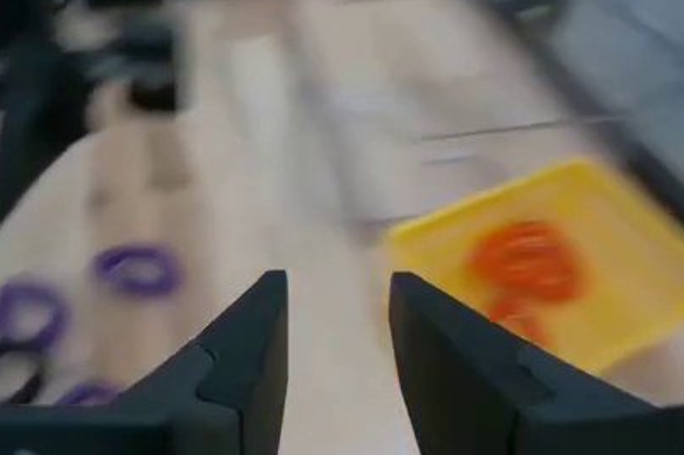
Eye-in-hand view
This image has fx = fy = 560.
**How long is a straight line from the fingertips to the purple keychain at 21,293? (in inches) Digits only.**
12.1

**How far apart are the fingertips and the yellow tray at 657,280? (in inches) Digits only.**
11.8

